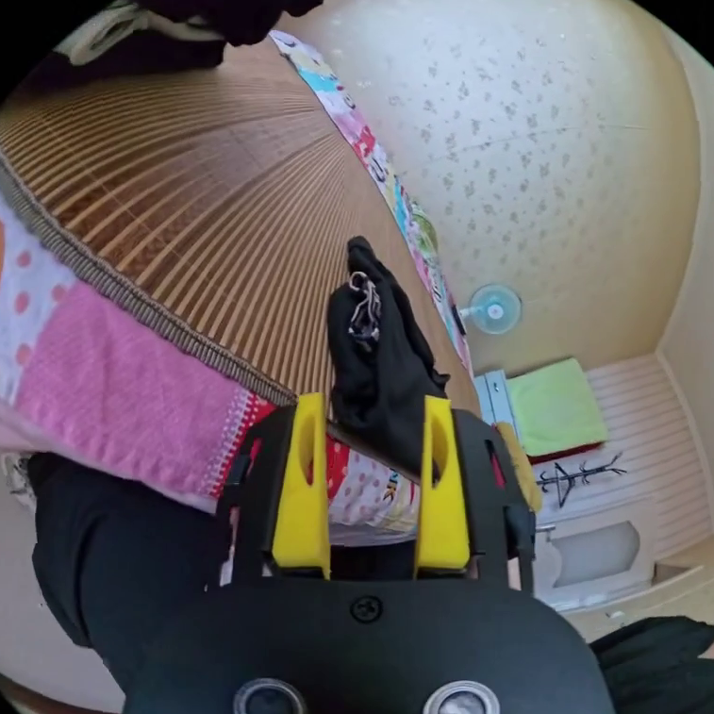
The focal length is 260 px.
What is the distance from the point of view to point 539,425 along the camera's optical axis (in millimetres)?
2078

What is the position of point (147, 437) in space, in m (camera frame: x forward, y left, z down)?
(0.103, 0.103, 0.034)

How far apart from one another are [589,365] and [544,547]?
81.97 inches

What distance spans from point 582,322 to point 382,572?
8.792 ft

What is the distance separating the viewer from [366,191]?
63.2 centimetres

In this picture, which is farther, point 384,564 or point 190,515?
point 384,564

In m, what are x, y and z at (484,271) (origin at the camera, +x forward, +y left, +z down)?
(1.771, -0.908, -0.653)

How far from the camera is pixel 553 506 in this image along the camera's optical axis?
1754mm

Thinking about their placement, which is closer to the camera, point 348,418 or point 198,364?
point 198,364

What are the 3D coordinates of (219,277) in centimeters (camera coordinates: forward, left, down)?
(16.6, 9.3, -5.6)

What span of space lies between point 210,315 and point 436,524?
161 mm

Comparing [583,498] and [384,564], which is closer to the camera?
[384,564]

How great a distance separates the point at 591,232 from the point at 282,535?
92.27 inches

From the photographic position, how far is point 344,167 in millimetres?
539

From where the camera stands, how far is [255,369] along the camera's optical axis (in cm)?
16.7

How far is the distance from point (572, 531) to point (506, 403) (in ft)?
4.56

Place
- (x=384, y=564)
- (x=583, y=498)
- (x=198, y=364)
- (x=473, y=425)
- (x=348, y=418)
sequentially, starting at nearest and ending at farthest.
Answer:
(x=473, y=425)
(x=198, y=364)
(x=348, y=418)
(x=384, y=564)
(x=583, y=498)

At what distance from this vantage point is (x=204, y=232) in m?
0.16

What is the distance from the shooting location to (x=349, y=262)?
0.37 m

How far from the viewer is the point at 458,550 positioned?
0.175 ft

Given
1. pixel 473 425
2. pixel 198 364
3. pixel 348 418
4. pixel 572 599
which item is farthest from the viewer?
pixel 572 599

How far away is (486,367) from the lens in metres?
2.55

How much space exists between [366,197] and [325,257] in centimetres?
41.6
